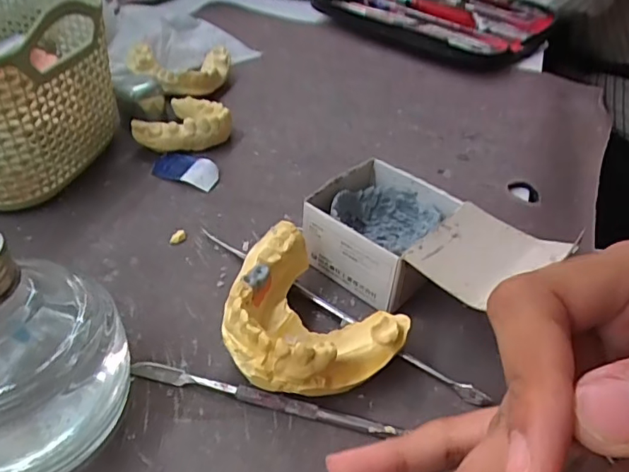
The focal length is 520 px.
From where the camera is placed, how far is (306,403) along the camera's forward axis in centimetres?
19.2

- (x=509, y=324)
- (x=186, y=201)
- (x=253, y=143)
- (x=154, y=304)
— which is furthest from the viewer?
(x=253, y=143)

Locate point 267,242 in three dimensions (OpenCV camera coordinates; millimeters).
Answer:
(-20, 3, 221)

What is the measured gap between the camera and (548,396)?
0.346 ft

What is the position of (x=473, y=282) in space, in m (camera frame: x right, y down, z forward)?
(0.062, 0.018, 0.205)

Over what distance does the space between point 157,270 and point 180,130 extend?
10.1cm

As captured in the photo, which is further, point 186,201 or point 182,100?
point 182,100

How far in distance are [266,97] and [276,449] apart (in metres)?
0.267

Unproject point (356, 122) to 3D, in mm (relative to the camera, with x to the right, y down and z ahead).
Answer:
(30, -80, 369)

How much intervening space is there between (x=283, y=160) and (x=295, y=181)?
2.0cm

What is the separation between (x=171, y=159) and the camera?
0.311 meters

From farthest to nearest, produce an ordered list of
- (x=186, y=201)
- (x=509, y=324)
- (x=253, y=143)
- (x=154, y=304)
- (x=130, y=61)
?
1. (x=130, y=61)
2. (x=253, y=143)
3. (x=186, y=201)
4. (x=154, y=304)
5. (x=509, y=324)

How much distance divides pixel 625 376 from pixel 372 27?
436 millimetres

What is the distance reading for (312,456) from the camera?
18.3 cm

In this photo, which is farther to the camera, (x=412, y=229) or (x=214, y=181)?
(x=214, y=181)

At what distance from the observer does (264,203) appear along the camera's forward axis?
11.45 inches

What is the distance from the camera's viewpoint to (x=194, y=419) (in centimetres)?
19.1

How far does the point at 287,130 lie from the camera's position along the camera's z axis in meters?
0.349

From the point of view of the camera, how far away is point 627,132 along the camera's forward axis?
0.757 metres

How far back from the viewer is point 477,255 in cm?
21.7

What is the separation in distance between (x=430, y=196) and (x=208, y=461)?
0.152 metres

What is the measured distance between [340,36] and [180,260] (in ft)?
1.024

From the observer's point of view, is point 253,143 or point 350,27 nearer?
point 253,143
